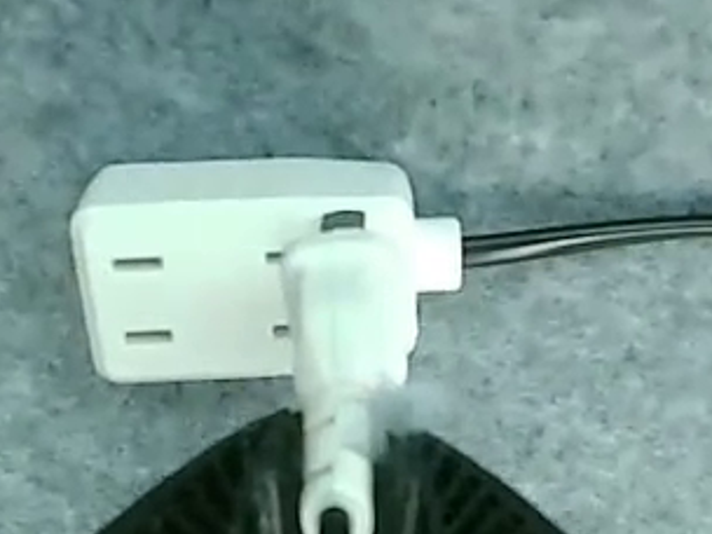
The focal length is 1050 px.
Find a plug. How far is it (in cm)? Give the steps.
Position in the image: (179, 242)
Endpoints: (263, 159), (271, 374)
Apparent size = sqrt((271 - 263)**2 + (374 - 159)**2) = 215 px
Actual size ~ 3.3 cm
Distance = focal length * actual size / apparent size = 1050 * 3.3 / 215 = 16.1 cm
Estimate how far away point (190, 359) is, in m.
0.159
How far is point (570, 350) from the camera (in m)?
0.178
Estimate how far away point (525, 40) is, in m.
0.153
